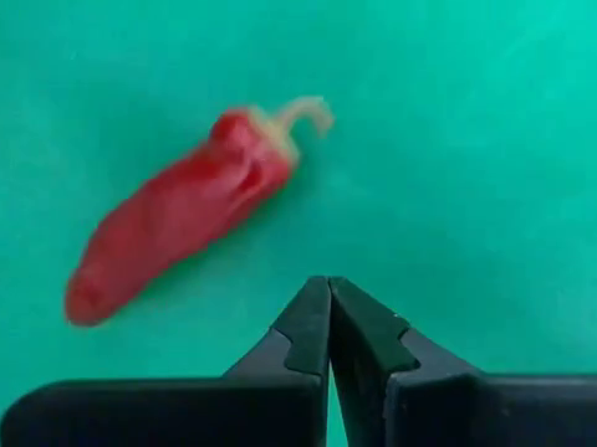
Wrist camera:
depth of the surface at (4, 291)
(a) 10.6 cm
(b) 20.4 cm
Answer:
b
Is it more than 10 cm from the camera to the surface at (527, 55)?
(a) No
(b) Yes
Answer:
b
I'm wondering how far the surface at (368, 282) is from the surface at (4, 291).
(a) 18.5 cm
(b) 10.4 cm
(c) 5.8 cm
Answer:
a
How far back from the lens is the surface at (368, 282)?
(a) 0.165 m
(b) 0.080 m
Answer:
a
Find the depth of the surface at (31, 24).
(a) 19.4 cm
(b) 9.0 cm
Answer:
a
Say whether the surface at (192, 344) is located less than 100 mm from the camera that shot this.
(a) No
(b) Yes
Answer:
a
